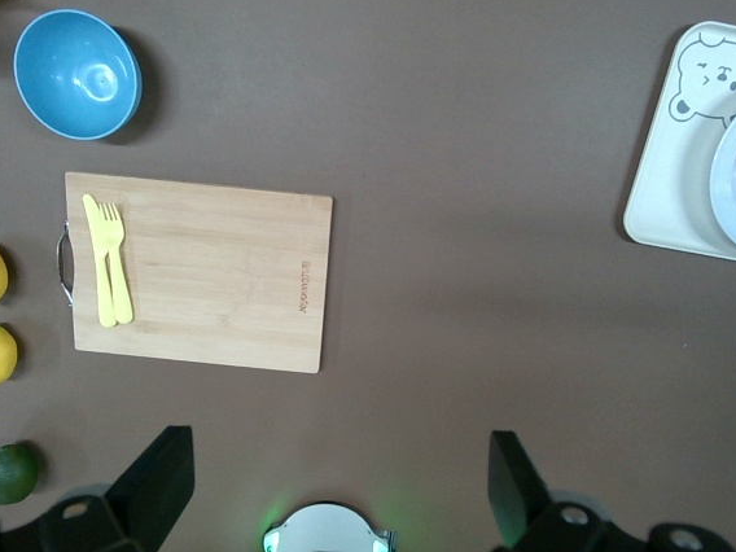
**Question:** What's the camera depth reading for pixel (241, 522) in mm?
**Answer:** 764

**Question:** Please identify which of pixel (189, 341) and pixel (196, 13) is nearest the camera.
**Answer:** pixel (196, 13)

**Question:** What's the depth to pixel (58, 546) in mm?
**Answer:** 98

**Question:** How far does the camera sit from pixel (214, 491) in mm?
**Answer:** 750

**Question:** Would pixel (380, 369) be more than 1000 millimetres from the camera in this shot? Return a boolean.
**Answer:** false

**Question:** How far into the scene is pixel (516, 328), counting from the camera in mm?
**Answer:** 678

